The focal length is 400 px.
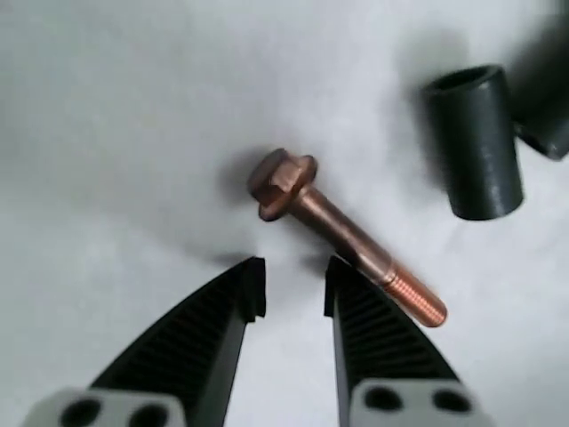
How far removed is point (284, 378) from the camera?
0.146 meters

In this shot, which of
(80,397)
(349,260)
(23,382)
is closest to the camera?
(80,397)

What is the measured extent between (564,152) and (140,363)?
0.369 feet

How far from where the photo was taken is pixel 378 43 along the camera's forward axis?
104 mm

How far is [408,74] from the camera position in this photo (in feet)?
0.351

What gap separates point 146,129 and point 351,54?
5.9cm

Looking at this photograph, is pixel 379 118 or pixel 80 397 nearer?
pixel 80 397

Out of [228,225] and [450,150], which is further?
[228,225]

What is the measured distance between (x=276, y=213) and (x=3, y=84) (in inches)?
3.16

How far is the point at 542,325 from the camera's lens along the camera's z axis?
0.454 feet

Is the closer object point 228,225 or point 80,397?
point 80,397

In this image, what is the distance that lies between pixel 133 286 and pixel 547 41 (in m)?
0.138

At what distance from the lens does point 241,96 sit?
10.9 centimetres

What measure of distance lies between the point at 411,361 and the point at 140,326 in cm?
9.1

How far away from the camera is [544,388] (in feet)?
0.489

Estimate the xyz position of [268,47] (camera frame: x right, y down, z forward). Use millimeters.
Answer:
(-4, -43, 104)

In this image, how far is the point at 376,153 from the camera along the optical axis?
115 mm

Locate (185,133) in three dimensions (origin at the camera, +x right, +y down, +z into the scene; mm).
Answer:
(-28, -22, 112)

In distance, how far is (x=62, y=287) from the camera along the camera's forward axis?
13.0 cm

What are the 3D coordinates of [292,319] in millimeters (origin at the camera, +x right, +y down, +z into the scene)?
(3, 36, 136)

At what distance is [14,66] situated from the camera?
10.5 cm

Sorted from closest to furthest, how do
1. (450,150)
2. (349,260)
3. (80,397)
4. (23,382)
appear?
(80,397)
(450,150)
(349,260)
(23,382)

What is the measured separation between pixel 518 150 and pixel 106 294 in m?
0.134
